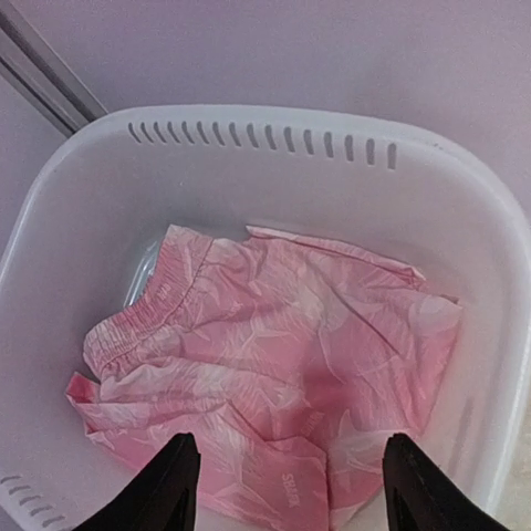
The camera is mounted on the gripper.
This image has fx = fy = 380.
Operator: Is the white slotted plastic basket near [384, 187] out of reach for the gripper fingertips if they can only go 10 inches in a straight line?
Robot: No
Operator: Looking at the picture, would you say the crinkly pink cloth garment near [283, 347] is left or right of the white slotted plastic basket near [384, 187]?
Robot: left
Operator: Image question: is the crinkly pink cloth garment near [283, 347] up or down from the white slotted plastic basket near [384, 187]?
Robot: down
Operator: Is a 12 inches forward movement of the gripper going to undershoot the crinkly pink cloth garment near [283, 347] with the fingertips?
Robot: No
